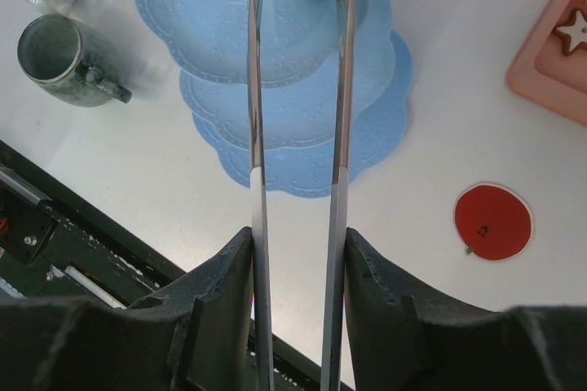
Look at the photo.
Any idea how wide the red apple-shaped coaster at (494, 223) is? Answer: Roughly 8.2 cm
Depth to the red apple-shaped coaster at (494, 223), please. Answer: Roughly 39.0 cm
